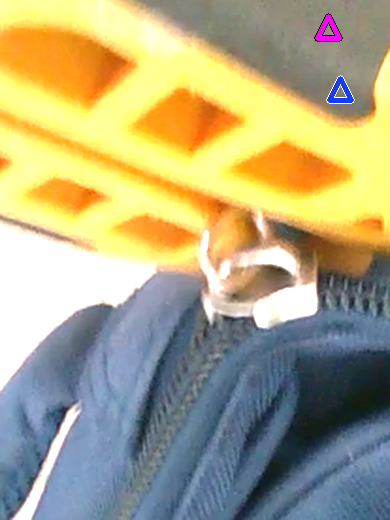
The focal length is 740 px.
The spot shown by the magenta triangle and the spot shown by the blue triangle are 0.5 centimeters apart.
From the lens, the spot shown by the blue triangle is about 6.4 centimeters away.
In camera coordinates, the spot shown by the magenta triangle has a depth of 6.2 centimeters.
